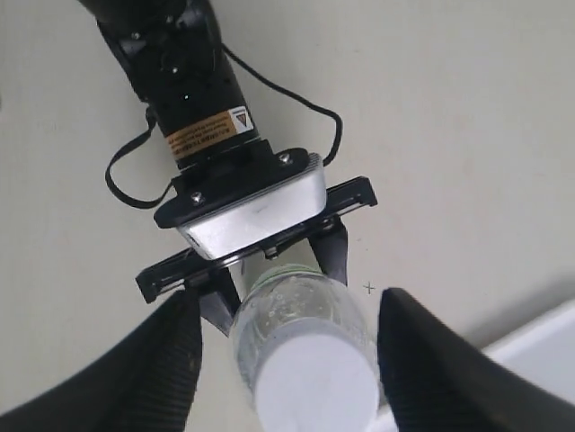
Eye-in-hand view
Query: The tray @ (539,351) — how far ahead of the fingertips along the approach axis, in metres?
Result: About 0.20 m along the axis.
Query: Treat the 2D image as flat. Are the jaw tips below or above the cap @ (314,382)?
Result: In the 2D image, the jaw tips are above the cap @ (314,382).
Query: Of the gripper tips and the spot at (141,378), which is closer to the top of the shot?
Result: The gripper tips are nearer the top of the shot than the spot at (141,378).
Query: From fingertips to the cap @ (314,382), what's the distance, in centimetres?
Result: 3 cm, roughly.
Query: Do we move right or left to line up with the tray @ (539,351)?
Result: For the tray @ (539,351), it's right.
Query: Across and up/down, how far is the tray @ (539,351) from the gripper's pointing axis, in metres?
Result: You'd move 0.21 m right and 0.18 m down.
